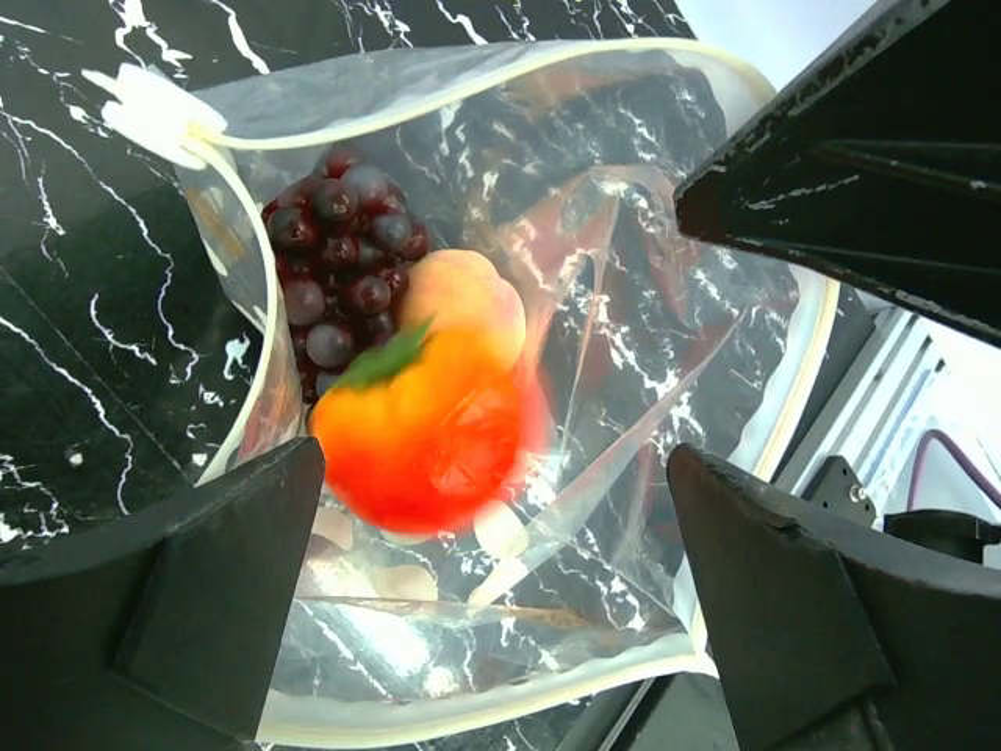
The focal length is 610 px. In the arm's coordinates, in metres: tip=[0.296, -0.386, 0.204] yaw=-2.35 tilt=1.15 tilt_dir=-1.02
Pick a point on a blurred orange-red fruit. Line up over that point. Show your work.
Blurred orange-red fruit: at (423, 438)
Where the gripper would land: (400, 476)
Error right in the picture ≈ 0.006 m
Error up in the picture ≈ 0.013 m
Picture right, in the arm's axes = (cos(yaw), sin(yaw)) = (cos(-2.35), sin(-2.35)) = (-0.703, -0.711)
Picture up, in the arm's axes = (-sin(yaw), cos(yaw)) = (0.711, -0.703)
Move = error right * picture right + error up * picture up = 0.006 * (-0.703, -0.711) + 0.013 * (0.711, -0.703) = (0.005, -0.013) m
Goal = tip + move = (0.296, -0.386) + (0.005, -0.013) = (0.301, -0.399) m
Length of the move = sqrt(0.005^2 + (-0.013)^2) = 0.014 m
Lined up before the move (within 0.02 m)? 0.014 < 0.02, so yes
